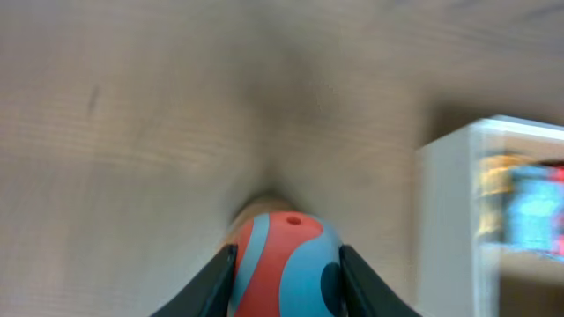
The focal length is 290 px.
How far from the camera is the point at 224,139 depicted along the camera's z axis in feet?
1.09

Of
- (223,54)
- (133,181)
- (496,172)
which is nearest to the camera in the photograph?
(496,172)

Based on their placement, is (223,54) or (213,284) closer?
(213,284)

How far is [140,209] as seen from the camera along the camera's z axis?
31.0 centimetres

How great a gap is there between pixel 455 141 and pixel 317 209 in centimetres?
15.7

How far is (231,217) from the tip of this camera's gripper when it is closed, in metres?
0.23

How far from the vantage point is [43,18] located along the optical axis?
13.76 inches

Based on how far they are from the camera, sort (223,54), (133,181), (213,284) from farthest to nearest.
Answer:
(223,54)
(133,181)
(213,284)

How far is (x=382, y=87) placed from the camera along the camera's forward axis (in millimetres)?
360

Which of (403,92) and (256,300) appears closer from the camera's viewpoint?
(256,300)

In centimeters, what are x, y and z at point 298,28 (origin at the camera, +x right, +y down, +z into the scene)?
(1.8, -16.9, 37.0)

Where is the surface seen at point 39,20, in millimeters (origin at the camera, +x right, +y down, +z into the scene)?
(-301, -170, 348)

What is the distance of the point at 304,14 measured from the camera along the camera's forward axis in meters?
0.38

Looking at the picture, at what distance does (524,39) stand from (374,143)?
0.887 ft

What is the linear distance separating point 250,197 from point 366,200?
0.433 ft

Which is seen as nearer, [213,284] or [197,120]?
[213,284]

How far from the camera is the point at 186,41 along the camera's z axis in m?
0.35

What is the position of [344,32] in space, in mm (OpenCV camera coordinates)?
(78, -166, 373)

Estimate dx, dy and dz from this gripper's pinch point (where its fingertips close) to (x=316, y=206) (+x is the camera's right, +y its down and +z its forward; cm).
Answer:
(3.8, 2.0, 22.9)

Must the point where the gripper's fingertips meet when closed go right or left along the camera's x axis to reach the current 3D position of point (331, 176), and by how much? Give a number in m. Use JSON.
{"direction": "right", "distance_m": 0.056}

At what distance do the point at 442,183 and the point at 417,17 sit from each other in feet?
0.78

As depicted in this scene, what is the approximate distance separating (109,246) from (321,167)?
0.800 feet

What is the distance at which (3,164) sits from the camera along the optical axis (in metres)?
0.31

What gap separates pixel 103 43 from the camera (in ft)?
1.14

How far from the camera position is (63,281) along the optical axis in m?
0.29

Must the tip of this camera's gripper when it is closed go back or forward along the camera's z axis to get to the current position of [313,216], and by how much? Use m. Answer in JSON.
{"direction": "forward", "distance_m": 0.226}

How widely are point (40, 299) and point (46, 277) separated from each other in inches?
0.82
